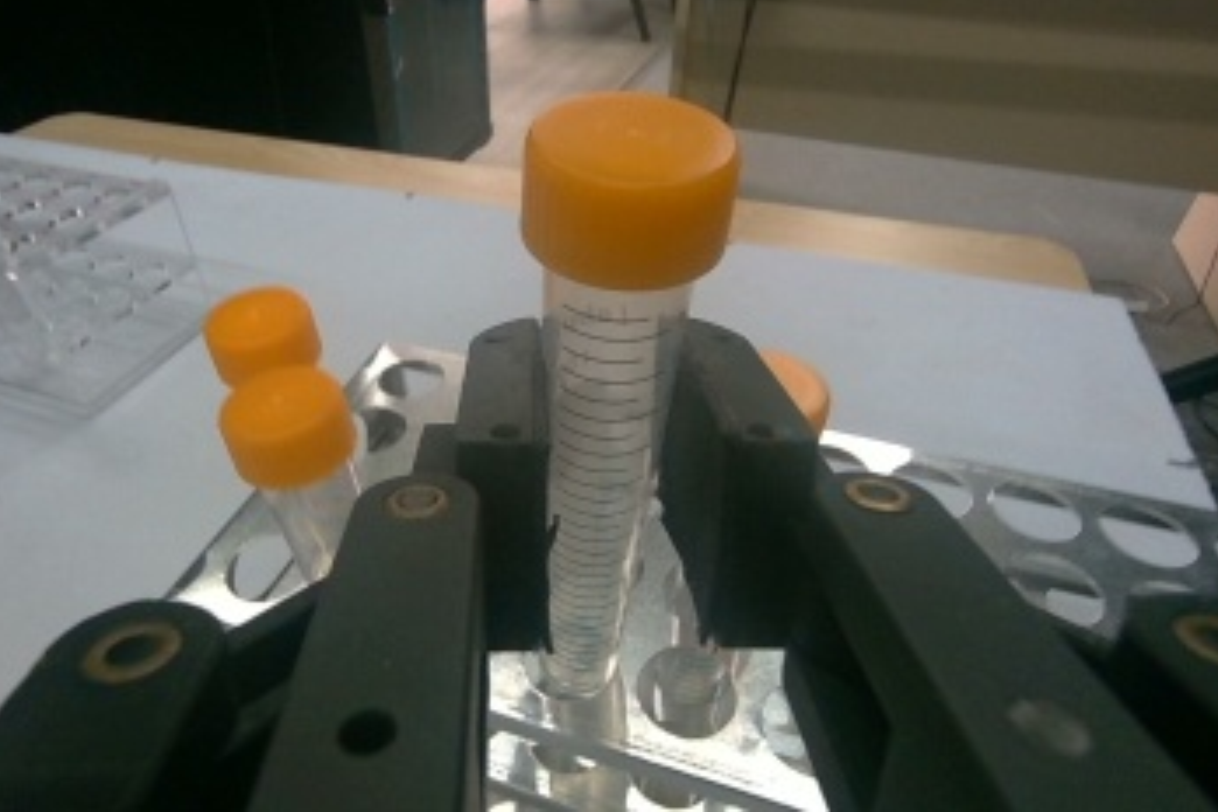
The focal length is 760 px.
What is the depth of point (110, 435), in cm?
31.1
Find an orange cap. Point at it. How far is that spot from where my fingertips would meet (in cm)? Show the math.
Where the fingertips would meet: at (608, 436), depth ~ 11.2 cm
Orange cap: at (628, 155), depth ~ 6.1 cm
Ahead = object depth - fingertip depth = 6.1 - 11.2 = -5.1 cm
Right of the fingertips ~ -0.2 cm
Down from the fingertips ~ -2.6 cm
Straight-line distance = sqrt(ahead**2 + right**2 + down**2) = sqrt((-5.1)**2 + (-0.2)**2 + (-2.6)**2) = 5.7 cm
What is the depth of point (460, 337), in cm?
36.4
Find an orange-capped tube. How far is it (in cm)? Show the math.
Pixel: (285, 414)
Edges: (259, 490), (356, 442)
Span in the image = sqrt((356 - 259)**2 + (490 - 442)**2) = 108 px
True span ~ 1.8 cm
Depth = focal length * true span / span in the image = 760 * 1.8 / 108 = 12.7 cm
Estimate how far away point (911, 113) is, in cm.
138.4
